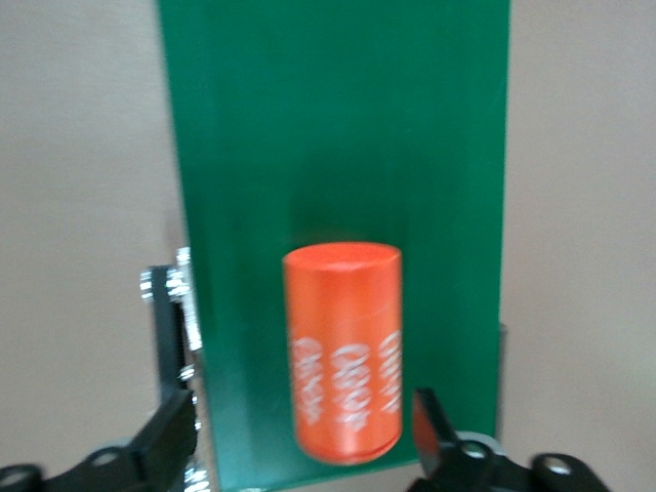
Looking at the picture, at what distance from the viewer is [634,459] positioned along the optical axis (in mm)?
338

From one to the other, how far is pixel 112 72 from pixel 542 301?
314mm

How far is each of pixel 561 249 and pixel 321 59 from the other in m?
0.224

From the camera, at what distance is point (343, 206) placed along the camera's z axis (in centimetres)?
17.7

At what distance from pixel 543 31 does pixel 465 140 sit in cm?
13.9

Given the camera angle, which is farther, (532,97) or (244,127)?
(532,97)

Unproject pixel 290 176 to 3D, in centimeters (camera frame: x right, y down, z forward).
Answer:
(-1.7, -3.2, 17.1)

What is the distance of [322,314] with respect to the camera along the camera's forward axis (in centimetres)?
14.1

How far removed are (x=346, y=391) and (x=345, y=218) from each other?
0.074 metres

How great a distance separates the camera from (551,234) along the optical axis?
282 mm

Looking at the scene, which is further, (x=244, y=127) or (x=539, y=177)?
(x=539, y=177)

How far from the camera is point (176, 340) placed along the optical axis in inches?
7.78

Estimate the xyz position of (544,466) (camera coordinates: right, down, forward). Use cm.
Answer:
(5.3, 5.4, 9.7)

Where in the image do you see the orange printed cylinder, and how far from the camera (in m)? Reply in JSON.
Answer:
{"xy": [343, 350], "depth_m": 0.141}

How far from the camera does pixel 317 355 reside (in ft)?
0.474

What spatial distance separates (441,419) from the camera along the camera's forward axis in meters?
0.126

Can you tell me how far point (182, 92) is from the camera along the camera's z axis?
0.158 metres

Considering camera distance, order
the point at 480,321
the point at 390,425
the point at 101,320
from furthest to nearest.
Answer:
the point at 101,320 > the point at 480,321 > the point at 390,425
